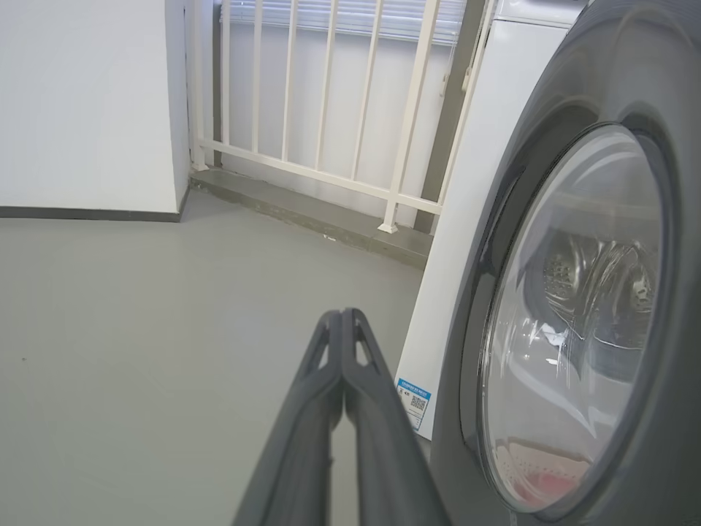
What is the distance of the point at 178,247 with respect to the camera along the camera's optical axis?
115.6 cm

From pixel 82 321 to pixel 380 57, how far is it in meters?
1.136

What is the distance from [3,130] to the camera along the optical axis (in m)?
1.025

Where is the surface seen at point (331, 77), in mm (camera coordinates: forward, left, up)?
(1243, 66, 654)

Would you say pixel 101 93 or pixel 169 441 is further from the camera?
pixel 101 93

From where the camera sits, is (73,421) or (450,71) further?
(450,71)

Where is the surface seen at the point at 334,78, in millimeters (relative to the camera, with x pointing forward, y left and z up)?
(1242, 58, 651)

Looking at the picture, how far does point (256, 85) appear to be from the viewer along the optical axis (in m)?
1.360

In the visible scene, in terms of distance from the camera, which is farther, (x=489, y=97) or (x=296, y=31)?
(x=296, y=31)

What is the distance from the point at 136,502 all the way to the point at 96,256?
77.4 centimetres

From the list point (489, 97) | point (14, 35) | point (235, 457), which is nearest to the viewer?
point (489, 97)

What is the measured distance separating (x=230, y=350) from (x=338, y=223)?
676 millimetres

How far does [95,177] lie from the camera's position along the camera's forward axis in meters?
1.175

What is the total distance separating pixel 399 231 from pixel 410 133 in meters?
0.347

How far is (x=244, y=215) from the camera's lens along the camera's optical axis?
145.5 centimetres

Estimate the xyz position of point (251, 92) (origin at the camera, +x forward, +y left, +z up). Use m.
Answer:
(1.393, 0.391, 0.674)

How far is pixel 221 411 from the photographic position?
65.3 centimetres

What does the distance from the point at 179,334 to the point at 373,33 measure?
3.508 feet

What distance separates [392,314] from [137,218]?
3.191 feet

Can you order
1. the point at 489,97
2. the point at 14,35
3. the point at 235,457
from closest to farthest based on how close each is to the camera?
the point at 489,97
the point at 235,457
the point at 14,35

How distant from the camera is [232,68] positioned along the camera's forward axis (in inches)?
54.66

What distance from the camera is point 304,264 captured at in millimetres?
1178

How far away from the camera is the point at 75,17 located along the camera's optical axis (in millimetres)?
959
